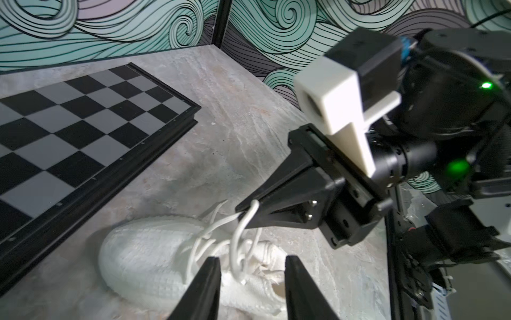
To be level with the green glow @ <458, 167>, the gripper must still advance 9 centimetres.
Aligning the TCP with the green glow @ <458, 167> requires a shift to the right.
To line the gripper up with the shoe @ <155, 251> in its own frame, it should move 11 centimetres to the left and 8 centimetres down.
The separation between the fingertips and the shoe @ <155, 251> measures 15 centimetres.
